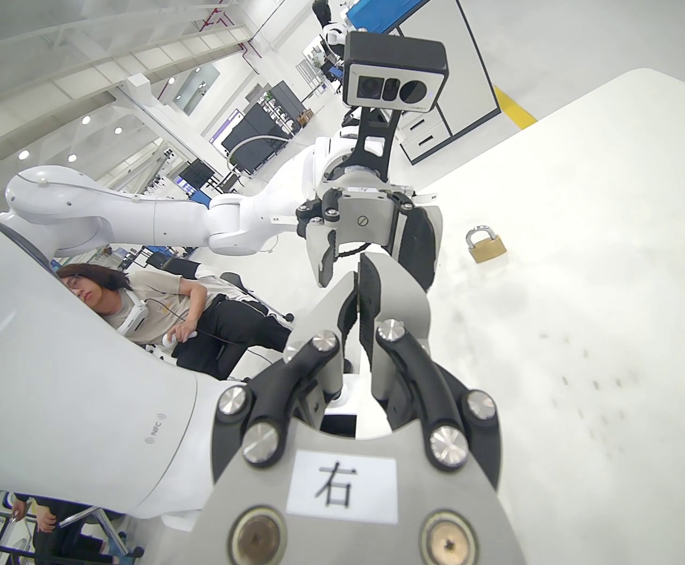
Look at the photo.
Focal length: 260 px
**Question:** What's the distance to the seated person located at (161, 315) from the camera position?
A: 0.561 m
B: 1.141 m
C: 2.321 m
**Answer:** B

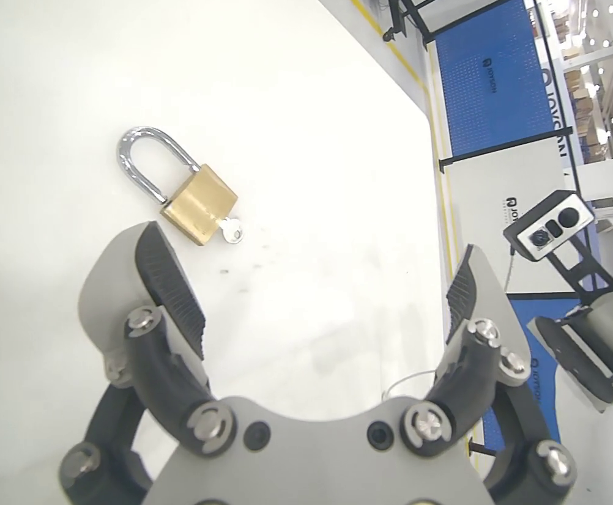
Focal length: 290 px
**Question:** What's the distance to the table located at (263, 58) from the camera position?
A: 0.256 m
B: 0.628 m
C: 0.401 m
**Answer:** A

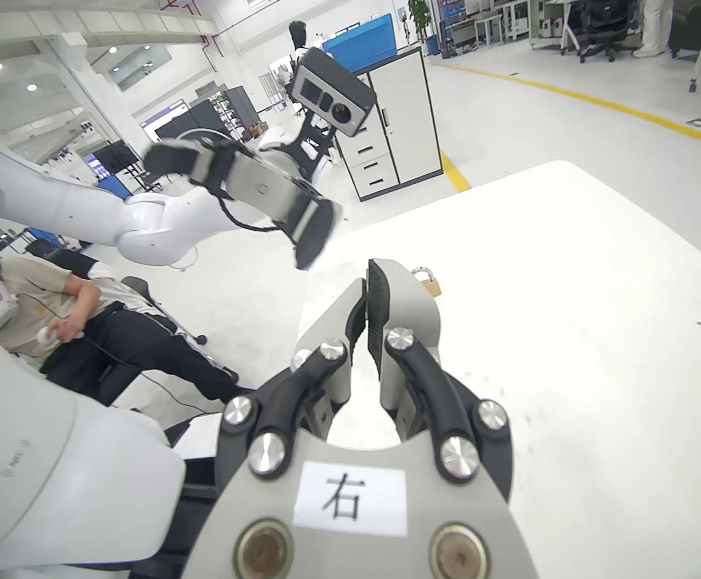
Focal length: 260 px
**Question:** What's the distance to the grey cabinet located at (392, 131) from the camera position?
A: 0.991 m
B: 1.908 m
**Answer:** B

